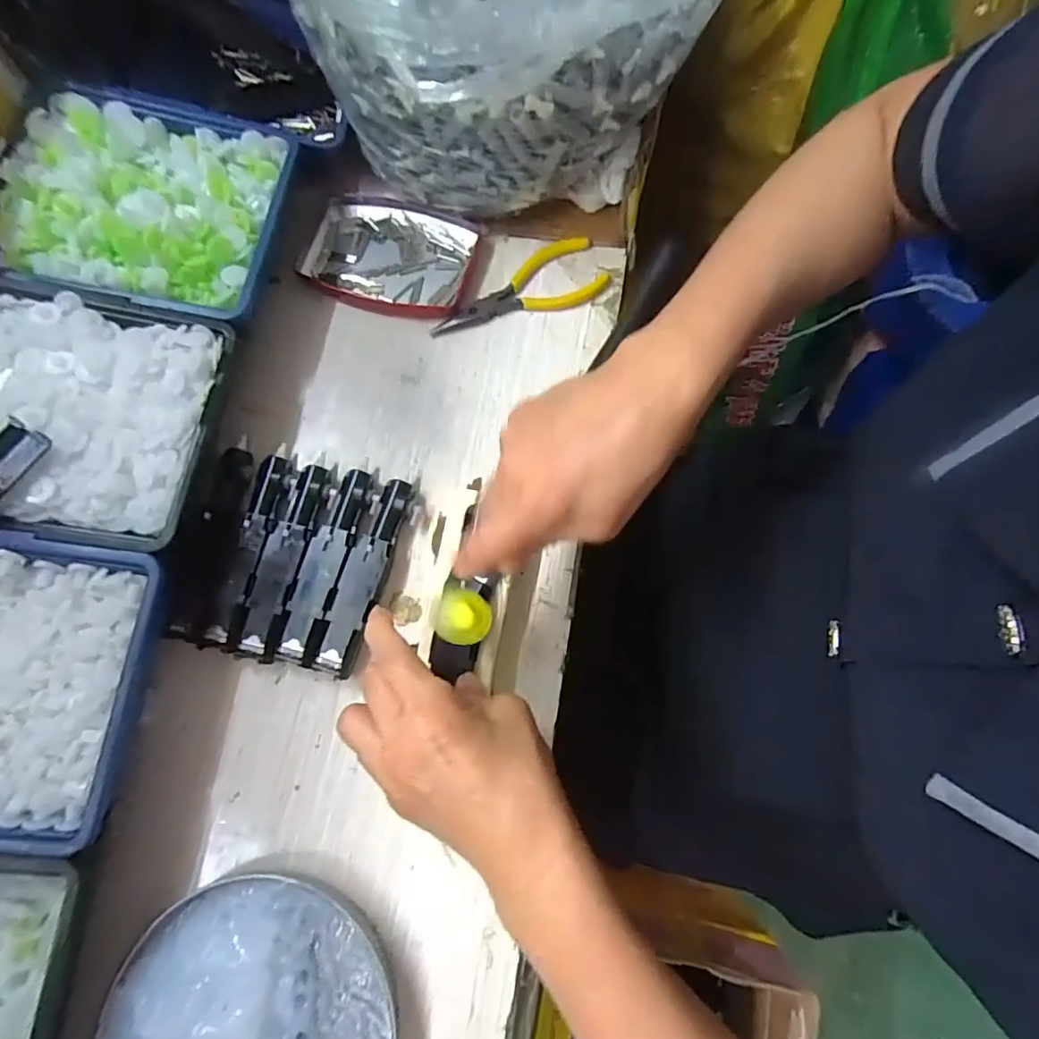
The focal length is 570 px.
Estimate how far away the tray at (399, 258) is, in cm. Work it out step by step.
Opposite edges: (312, 237), (466, 282)
True size across the line of sight ≈ 11.5 cm
Apparent size = √((466 - 312)² + (282 - 237)²) = 160 px
Depth = focal length × true size / apparent size = 570 × 11.5 / 160 = 41.0 cm
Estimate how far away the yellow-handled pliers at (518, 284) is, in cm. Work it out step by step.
Opposite edges: (435, 326), (611, 283)
True size across the line of sight ≈ 12.7 cm
Apparent size = √((611 - 435)² + (326 - 283)²) = 181 px
Depth = focal length × true size / apparent size = 570 × 12.7 / 181 = 40.0 cm
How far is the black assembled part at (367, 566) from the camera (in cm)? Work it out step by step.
Opposite edges: (404, 481), (323, 670)
True size across the line of sight ≈ 12.5 cm
Apparent size = √((404 - 323)² + (670 - 481)²) = 206 px
Depth = focal length × true size / apparent size = 570 × 12.5 / 206 = 34.6 cm
